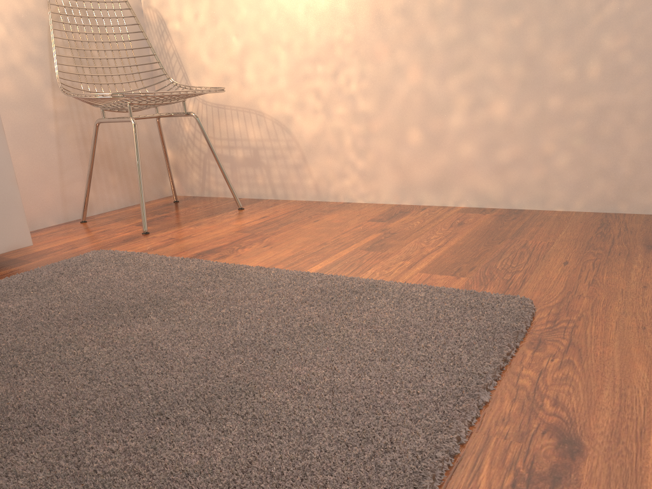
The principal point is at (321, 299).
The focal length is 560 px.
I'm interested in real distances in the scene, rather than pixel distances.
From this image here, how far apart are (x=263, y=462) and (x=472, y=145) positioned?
5.24 ft

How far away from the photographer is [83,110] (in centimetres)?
229

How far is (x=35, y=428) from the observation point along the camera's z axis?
2.53 feet

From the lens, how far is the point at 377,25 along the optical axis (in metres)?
1.99

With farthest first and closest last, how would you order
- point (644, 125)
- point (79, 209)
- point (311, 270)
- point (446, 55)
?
point (79, 209) > point (446, 55) > point (644, 125) > point (311, 270)

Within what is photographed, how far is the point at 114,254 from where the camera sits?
1.66 metres

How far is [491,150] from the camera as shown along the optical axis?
6.33ft

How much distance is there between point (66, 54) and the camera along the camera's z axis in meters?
2.20

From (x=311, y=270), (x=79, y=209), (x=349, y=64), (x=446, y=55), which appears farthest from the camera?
(x=79, y=209)

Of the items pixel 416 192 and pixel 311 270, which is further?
pixel 416 192

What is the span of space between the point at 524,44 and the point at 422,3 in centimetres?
37

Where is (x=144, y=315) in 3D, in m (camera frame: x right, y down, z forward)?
(-0.36, 0.03, 1.14)

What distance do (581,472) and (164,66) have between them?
2470 mm

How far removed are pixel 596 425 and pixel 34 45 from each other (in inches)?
88.7

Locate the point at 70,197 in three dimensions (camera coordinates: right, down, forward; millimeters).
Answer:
(-1022, -415, 2285)

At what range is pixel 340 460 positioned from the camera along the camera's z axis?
66cm

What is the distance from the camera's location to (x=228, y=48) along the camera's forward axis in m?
2.32

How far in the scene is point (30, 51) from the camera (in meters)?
2.07

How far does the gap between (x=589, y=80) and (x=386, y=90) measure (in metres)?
0.68

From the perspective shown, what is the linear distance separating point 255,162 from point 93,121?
0.68 metres

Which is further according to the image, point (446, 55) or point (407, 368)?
point (446, 55)

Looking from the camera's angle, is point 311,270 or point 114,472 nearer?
point 114,472

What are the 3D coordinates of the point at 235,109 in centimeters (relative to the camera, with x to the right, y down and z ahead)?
(-37, -81, 241)
